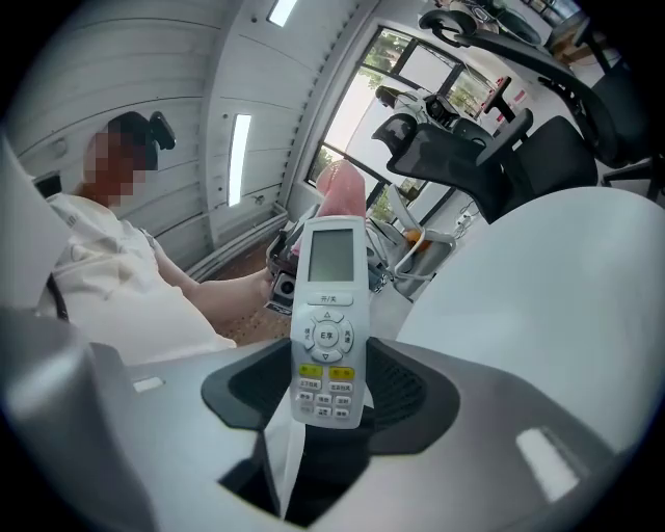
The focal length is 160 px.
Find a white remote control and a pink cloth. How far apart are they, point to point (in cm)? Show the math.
White remote control: at (330, 301), depth: about 9.6 cm
Pink cloth: at (340, 183), depth: about 14.1 cm
Offset across the image: about 10.1 cm
Depth offset = 14.1 - 9.6 = 4.5 cm
Total distance = sqrt(offset across the image^2 + depth offset^2) = sqrt(10.1^2 + 4.5^2) = 11.1 cm
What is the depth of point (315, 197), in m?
3.00
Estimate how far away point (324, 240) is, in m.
0.11
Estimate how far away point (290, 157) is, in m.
2.55
